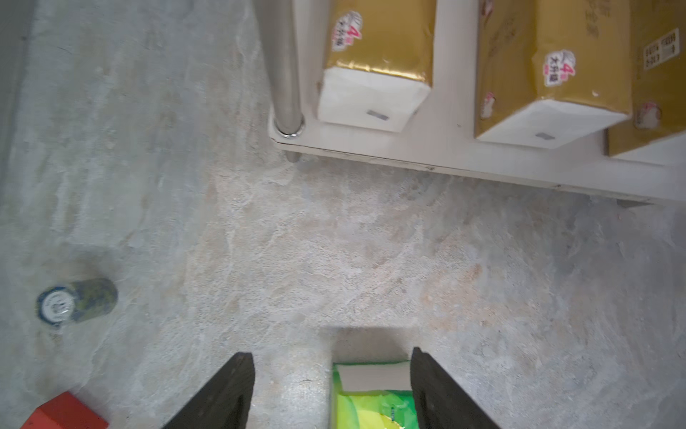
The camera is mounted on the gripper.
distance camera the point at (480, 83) 23.7 cm
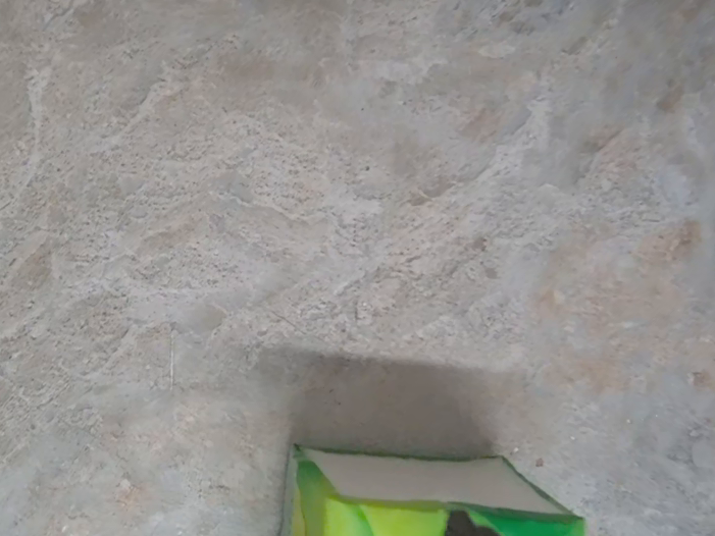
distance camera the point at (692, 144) 35.6 cm
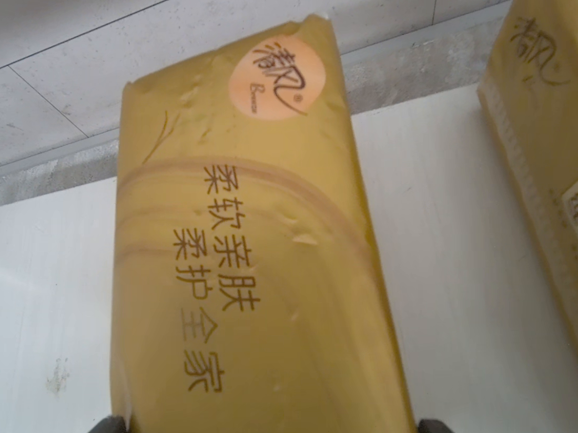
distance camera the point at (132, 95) 11.7 cm
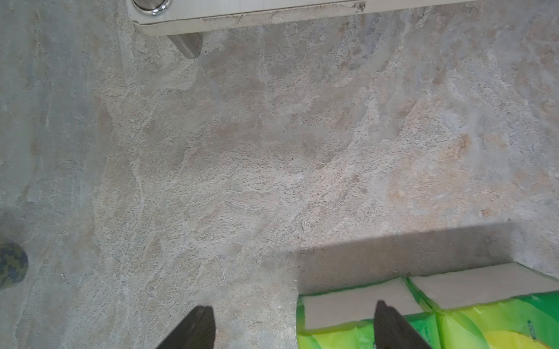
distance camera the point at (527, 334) 16.0 cm
